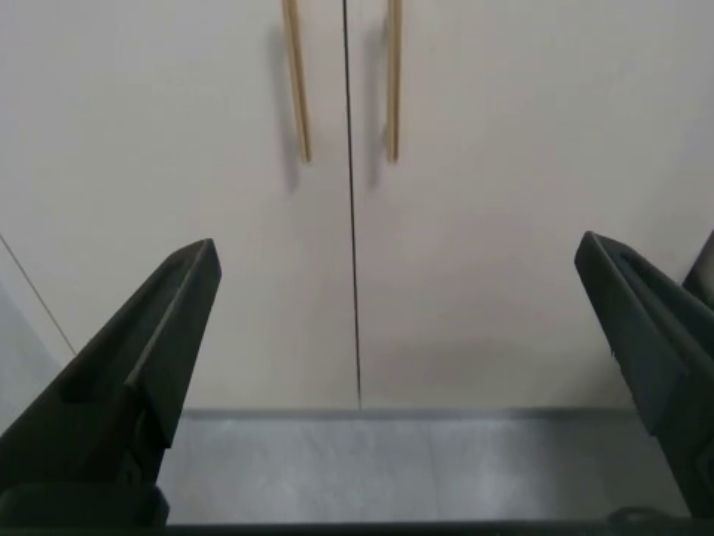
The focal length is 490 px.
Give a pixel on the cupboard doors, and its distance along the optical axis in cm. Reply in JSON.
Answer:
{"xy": [360, 177], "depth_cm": 47.5}

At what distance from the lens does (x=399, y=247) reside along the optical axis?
0.535 metres

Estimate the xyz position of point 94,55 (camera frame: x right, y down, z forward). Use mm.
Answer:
(-214, -173, 400)

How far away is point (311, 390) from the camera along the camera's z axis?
70.6 cm

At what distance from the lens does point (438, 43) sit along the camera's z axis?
0.392 meters

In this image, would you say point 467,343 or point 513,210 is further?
point 467,343

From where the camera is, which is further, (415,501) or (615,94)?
(415,501)

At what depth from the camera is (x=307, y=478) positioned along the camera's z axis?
2.578 feet

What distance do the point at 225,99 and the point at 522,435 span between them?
28.21 inches

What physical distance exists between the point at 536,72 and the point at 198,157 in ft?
1.018

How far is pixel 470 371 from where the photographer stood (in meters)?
0.684

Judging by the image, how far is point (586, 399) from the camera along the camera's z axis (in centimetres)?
73.8

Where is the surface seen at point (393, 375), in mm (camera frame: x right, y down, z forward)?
(52, 153, 688)

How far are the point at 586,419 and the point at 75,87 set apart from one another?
877 millimetres

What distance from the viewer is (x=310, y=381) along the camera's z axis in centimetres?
69.3

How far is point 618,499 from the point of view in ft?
2.450

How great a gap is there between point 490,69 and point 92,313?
0.533 metres

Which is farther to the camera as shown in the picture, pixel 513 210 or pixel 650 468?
pixel 650 468
